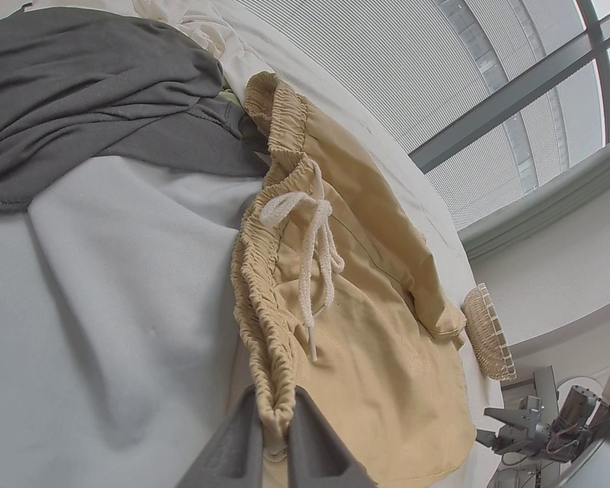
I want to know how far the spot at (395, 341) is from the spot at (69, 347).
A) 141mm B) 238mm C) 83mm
B
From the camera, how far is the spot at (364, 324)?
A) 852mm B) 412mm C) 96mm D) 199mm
D
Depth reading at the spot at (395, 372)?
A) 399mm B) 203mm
B
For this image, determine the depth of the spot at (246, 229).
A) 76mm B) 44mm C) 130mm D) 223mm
C
